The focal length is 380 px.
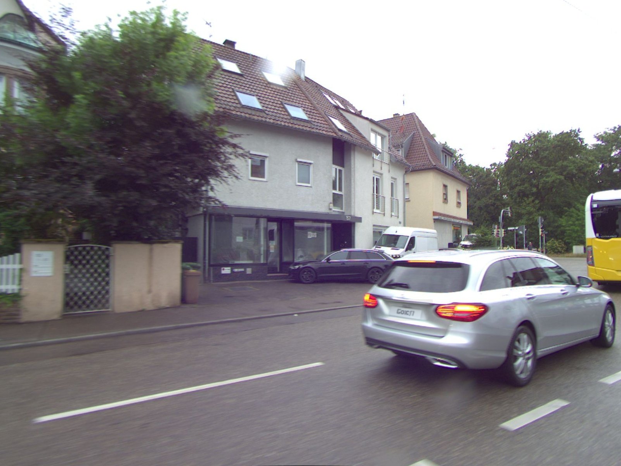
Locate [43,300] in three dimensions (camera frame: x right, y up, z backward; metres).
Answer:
(-6.07, -1.48, -8.62)

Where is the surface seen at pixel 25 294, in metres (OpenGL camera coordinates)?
(-6.35, -1.31, -8.44)

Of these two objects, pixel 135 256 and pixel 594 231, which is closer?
pixel 135 256

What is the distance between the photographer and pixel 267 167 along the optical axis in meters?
17.8

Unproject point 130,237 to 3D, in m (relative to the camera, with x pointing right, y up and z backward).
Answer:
(-4.96, -0.11, -10.45)

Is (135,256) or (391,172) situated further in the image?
(391,172)

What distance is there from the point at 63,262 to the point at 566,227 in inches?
2435

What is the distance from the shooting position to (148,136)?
8.97 m

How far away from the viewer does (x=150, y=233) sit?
428 inches

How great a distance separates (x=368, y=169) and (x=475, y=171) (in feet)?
163

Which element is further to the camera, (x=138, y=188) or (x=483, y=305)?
(x=138, y=188)

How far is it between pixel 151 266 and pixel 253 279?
21.6 feet

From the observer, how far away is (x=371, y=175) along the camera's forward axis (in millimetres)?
23285

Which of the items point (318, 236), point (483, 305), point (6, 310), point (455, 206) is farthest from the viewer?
point (455, 206)

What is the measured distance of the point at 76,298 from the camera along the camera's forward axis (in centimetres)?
1022

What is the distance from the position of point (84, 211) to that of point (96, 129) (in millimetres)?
1690

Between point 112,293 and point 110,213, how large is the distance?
224 centimetres

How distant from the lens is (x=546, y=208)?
58577mm

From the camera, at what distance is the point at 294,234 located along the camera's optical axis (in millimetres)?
18573

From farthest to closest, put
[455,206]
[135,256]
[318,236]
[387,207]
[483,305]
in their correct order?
[455,206], [387,207], [318,236], [135,256], [483,305]

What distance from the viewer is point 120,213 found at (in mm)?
9229

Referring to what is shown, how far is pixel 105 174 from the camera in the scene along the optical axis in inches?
335

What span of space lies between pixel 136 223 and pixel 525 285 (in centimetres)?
891
